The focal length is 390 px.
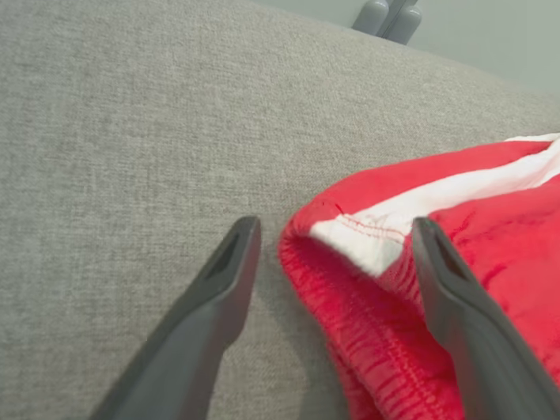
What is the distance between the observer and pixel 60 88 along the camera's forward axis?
14.7 centimetres

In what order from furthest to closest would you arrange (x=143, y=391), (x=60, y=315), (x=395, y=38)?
1. (x=395, y=38)
2. (x=60, y=315)
3. (x=143, y=391)

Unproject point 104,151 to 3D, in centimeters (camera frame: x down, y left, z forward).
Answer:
(-2.0, 6.0, 14.0)

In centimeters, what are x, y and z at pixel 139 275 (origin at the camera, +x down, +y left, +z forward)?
(2.0, 4.2, 12.2)

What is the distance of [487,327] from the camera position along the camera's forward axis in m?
0.068

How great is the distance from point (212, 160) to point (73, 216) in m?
0.050

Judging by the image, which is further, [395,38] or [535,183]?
[395,38]

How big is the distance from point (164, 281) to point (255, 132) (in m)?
0.074

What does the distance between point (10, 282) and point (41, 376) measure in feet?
0.088

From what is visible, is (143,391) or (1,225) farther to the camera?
(1,225)

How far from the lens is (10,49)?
0.149 metres

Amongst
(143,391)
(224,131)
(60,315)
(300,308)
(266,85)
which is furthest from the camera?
(266,85)

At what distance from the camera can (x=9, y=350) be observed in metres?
0.104

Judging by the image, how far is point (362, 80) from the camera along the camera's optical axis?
0.217 m

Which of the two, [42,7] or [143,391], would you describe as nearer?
[143,391]

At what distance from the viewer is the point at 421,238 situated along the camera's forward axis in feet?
0.300

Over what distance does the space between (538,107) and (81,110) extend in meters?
0.313

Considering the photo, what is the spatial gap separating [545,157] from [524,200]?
45mm

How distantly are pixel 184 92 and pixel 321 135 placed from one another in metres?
0.062

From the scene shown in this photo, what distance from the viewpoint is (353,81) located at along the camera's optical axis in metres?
0.213

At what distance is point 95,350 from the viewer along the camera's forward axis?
4.30 inches

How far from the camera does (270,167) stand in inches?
6.25

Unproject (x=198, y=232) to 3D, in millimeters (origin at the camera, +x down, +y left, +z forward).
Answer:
(8, 27, 135)
